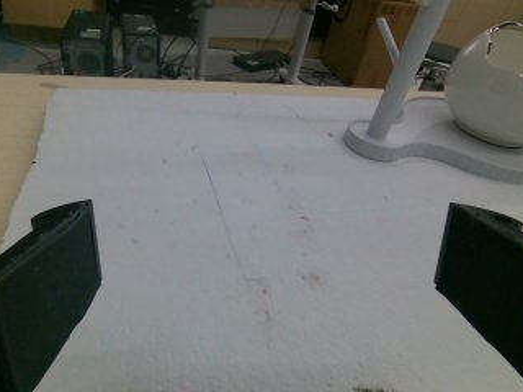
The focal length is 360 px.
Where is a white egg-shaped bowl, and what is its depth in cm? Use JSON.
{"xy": [512, 79], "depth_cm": 32.6}
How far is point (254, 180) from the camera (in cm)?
28.9
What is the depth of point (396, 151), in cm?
34.3
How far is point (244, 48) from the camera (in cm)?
243.8
